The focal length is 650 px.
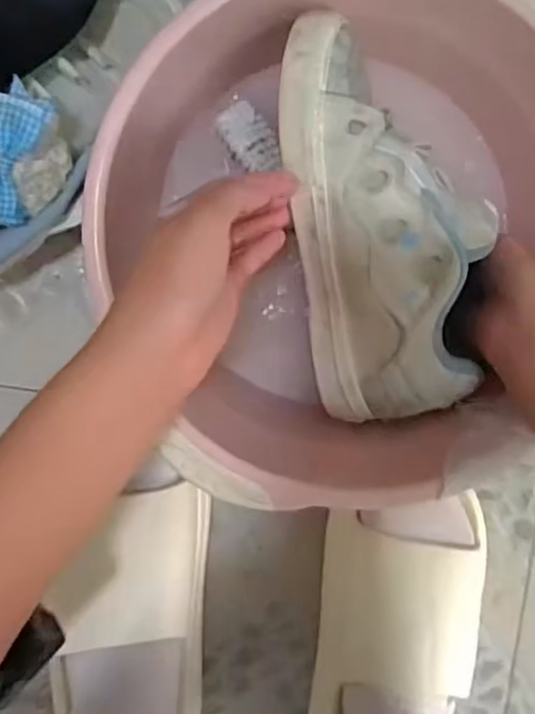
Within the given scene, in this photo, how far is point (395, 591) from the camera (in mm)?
448

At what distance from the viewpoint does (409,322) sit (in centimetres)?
36.0

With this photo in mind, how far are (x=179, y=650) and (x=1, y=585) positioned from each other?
228mm

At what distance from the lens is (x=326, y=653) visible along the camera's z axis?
502 mm

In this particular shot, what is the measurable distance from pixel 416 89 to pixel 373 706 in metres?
0.399

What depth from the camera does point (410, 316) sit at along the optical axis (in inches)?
14.10

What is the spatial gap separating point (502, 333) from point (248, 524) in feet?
0.779

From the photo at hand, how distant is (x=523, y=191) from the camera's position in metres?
0.434

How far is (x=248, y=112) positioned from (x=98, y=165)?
0.444 feet

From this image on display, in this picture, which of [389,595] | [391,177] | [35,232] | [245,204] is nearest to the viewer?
[245,204]

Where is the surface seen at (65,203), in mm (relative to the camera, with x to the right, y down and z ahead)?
(-117, -91, 377)

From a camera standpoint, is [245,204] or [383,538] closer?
[245,204]

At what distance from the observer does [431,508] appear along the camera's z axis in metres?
0.469

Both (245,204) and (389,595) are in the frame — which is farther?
(389,595)

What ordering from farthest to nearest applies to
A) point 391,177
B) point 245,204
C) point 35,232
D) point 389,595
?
point 389,595 → point 35,232 → point 391,177 → point 245,204

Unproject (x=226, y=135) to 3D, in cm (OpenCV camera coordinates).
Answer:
(-2.8, -15.1, 42.6)

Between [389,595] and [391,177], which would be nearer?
[391,177]

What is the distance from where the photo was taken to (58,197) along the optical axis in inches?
14.66

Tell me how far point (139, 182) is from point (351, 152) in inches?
4.99

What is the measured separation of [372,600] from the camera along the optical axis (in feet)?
1.488

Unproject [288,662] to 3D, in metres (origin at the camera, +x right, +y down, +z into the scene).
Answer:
(0.017, 0.217, 0.526)

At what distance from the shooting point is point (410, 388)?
38.9cm

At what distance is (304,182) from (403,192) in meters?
0.058
